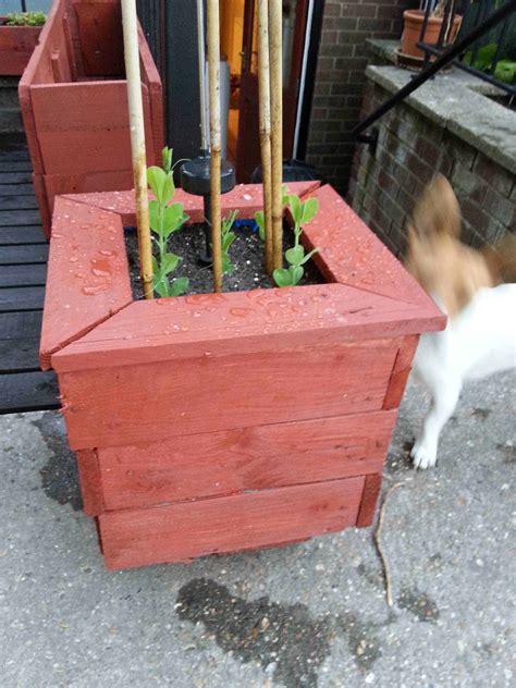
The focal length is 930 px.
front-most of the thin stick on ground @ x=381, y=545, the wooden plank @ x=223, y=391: The wooden plank
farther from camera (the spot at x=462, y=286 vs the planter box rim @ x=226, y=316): The spot at x=462, y=286
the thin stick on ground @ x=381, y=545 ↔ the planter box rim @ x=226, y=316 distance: 0.47 meters
